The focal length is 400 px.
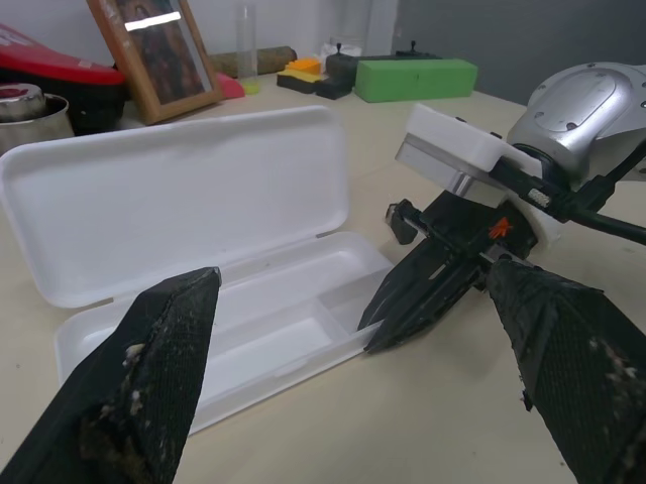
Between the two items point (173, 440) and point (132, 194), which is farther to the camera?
point (132, 194)

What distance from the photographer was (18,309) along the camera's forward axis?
25.0 cm

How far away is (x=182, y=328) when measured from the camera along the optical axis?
76 millimetres

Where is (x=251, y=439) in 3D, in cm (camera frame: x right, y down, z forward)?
(-3.4, 9.4, 19.4)

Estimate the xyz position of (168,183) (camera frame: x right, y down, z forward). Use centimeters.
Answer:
(-9.8, -3.9, 25.3)

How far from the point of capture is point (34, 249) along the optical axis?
0.734 feet

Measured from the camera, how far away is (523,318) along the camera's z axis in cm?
8.6

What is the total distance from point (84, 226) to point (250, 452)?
0.160 meters

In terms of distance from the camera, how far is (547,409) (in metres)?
0.077

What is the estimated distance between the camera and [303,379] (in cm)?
22.3

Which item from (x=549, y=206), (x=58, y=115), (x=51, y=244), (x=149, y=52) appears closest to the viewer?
(x=549, y=206)

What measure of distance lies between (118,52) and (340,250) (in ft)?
1.377

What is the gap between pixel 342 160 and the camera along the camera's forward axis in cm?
31.8

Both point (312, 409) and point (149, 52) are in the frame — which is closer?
point (312, 409)

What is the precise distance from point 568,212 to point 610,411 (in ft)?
0.455

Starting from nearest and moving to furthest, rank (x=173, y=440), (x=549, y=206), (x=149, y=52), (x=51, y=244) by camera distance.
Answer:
(x=173, y=440), (x=549, y=206), (x=51, y=244), (x=149, y=52)

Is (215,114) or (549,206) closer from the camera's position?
(549,206)

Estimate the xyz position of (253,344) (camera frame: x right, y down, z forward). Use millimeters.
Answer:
(-41, 60, 241)

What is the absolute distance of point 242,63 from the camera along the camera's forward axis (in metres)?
0.683

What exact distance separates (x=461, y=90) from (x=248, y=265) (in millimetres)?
612

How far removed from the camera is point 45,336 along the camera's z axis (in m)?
0.235

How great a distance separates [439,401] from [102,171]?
9.02 inches
